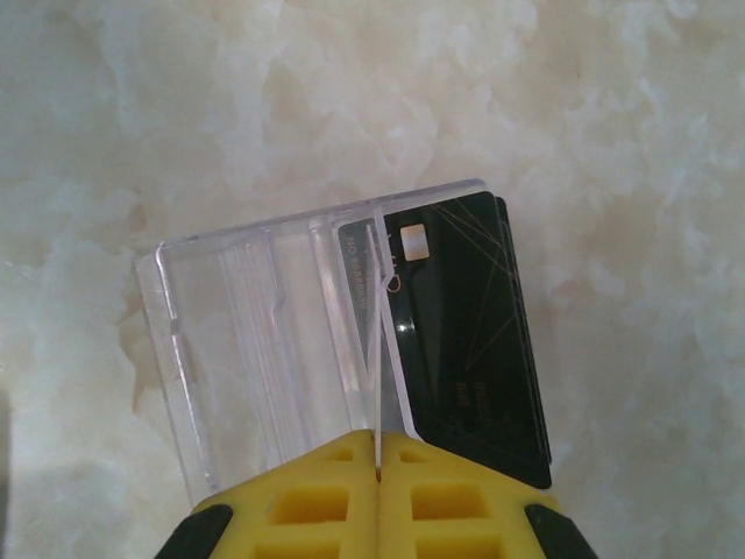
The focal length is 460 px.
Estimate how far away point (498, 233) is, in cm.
13.5
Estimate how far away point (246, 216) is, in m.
0.184
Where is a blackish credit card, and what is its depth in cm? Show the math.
Position in the image: (466, 338)
Edges: (401, 360), (528, 337)
Apparent size = √((528 - 401)² + (360 - 337)²) = 129 px
Real size ≈ 4.0 cm
Depth = focal length × real size / apparent size = 460 × 4.0 / 129 = 14.3 cm
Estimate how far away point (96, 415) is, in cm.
17.3
